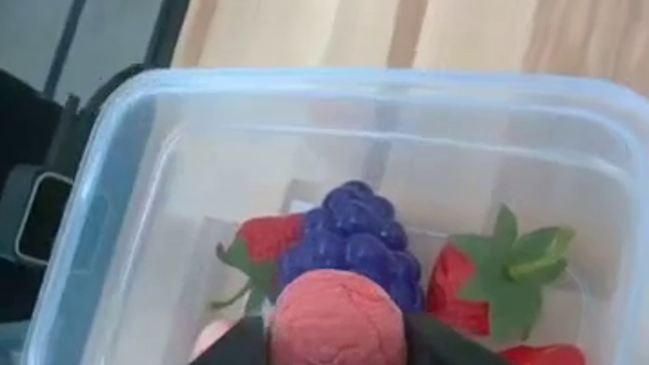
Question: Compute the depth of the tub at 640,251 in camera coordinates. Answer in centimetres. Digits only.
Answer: 11.3

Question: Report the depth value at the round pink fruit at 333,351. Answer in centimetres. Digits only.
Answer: 9.3

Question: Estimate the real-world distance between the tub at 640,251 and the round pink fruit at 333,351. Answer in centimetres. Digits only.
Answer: 6.2

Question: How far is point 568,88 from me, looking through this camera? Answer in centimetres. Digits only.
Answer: 12.6

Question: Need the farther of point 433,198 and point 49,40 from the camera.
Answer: point 49,40

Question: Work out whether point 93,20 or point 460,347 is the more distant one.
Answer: point 93,20

